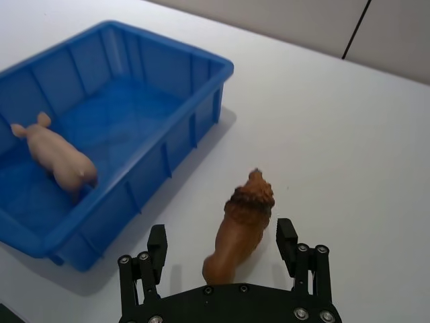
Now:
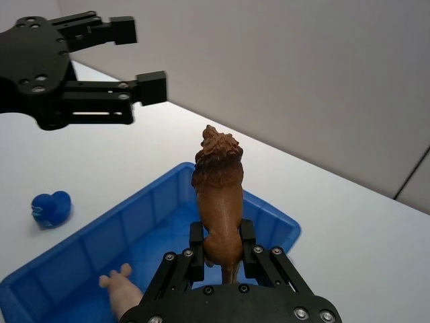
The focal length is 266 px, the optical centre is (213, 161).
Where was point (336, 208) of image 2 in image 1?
[282, 69]
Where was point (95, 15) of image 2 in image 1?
out of view
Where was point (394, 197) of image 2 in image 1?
[342, 57]
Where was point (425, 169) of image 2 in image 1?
[370, 14]
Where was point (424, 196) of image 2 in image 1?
[368, 48]
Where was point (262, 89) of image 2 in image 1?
out of view
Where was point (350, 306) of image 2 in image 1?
[289, 143]
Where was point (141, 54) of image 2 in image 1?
out of view
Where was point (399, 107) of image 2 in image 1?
out of view
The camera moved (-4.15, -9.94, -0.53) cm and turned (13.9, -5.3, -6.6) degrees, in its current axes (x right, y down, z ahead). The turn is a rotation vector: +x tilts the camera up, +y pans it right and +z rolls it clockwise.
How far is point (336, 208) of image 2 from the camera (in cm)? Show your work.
Same point in image 1: (282, 69)
Lens distortion: small
Without the rotation = (282, 69) rotated by (-13.9, 5.3, 6.6) degrees = (311, 145)
Disparity in y = 145 - 208 = -63 px
Pixels from centre = 145 - 161 = -16 px
Depth = (focal length * move down - pixels from centre * move ahead) / disparity = (266 * (-9.94) - (-16) * (-0.53)) / (-63) = (-2644.04 - 8.48) / (-63) = -2652.52 / (-63) = 42.1 cm
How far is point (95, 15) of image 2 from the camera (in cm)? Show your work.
Same point in image 1: out of view, so can't triangulate
Depth ≈ 19.3 cm
